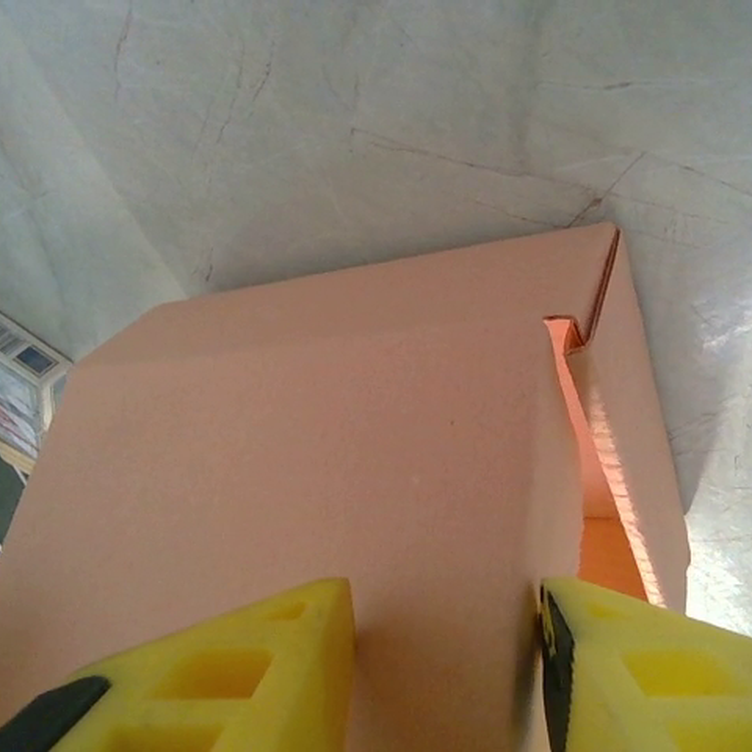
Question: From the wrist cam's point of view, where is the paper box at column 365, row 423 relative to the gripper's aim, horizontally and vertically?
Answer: That's 1.4 cm to the left and 1.3 cm up.

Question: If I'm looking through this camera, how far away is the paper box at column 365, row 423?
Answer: 11.7 cm or so.

